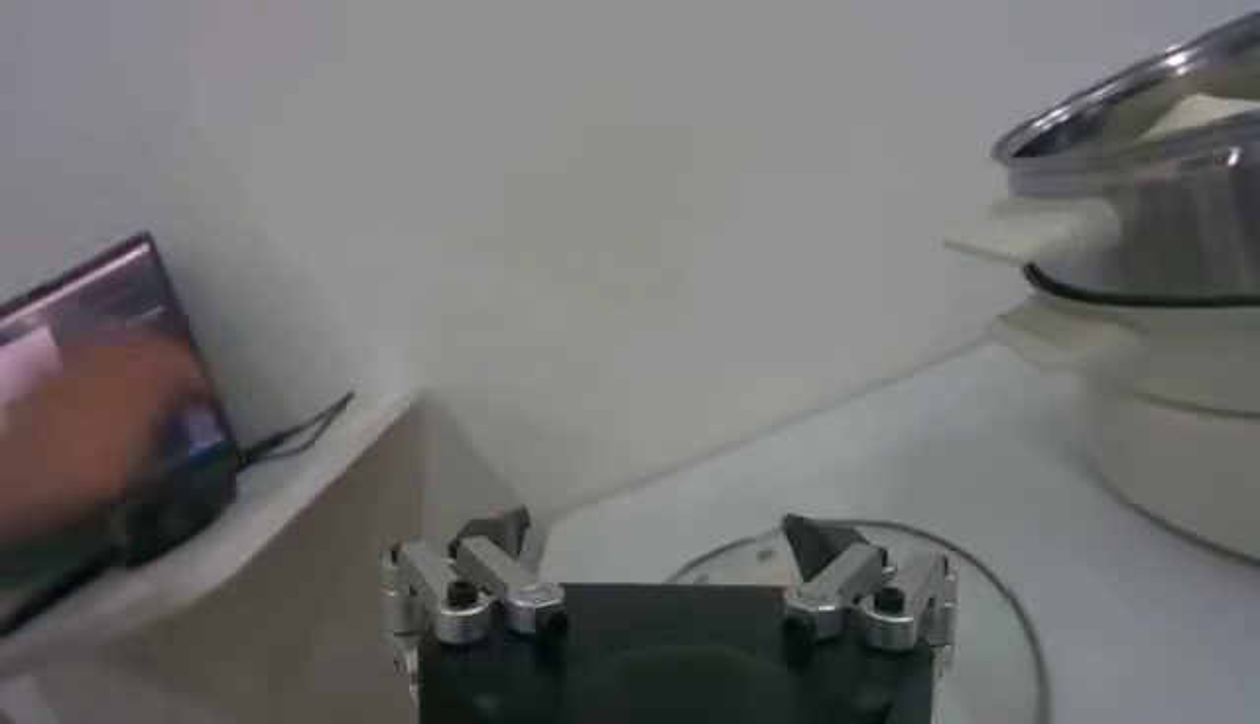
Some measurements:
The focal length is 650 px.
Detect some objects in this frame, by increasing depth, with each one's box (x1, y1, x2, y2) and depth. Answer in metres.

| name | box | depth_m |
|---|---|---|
| white electric steamer pot | [947, 14, 1260, 559] | 0.273 |
| black monitor | [0, 234, 236, 480] | 0.622 |

